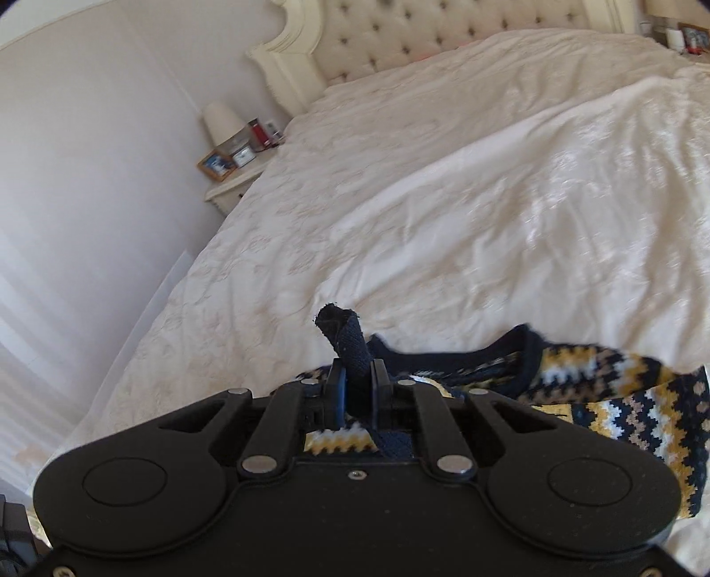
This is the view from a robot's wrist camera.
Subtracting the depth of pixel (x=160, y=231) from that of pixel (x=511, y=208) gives -96 centimeters.
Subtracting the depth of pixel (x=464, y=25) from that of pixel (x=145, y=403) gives -53 centimeters.
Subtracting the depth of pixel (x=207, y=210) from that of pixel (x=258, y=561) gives -163 centimeters.
